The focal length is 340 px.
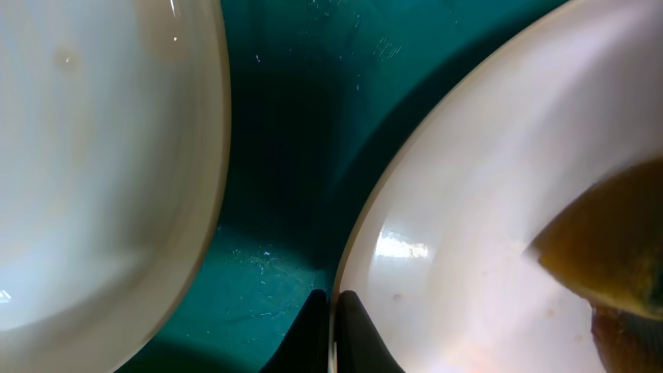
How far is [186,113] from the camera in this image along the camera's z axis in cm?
8.4

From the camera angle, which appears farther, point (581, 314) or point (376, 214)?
point (581, 314)

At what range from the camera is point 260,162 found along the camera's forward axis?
0.304 ft

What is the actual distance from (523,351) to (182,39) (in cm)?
15.4

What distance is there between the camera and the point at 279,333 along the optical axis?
11.4 cm

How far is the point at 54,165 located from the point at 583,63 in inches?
5.63

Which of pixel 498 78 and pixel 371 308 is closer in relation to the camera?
pixel 498 78

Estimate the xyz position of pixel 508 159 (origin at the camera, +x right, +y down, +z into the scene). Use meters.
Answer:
(0.052, -0.008, 0.099)

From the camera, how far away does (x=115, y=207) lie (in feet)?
0.297

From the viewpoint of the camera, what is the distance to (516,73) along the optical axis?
90 mm

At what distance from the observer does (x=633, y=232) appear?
0.342 feet

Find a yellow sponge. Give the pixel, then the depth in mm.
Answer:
(611,249), 103 mm

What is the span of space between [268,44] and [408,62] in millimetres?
36

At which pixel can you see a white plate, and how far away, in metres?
[467,207], 0.103 metres

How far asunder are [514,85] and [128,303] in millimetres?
126

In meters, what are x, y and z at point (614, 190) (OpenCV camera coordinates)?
(0.091, 0.001, 0.107)

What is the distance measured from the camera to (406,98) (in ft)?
0.297

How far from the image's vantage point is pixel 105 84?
80 mm

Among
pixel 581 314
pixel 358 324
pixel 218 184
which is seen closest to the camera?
pixel 358 324
